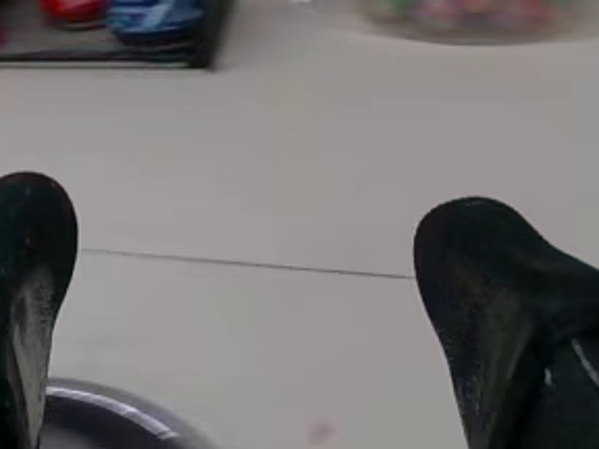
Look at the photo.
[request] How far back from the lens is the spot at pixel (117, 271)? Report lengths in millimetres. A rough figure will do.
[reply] The depth is 308 millimetres.
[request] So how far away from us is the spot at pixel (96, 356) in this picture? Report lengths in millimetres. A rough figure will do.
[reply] Its depth is about 268 millimetres.
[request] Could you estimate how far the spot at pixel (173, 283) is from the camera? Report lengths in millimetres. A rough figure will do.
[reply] Around 302 millimetres.
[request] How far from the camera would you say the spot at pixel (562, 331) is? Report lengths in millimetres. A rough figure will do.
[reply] Close to 75 millimetres.
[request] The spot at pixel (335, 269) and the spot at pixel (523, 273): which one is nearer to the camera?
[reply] The spot at pixel (523, 273) is nearer.
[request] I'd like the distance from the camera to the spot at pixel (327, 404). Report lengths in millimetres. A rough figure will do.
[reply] Close to 250 millimetres.
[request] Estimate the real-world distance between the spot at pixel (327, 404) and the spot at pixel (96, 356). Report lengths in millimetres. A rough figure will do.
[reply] Roughly 78 millimetres in a straight line.
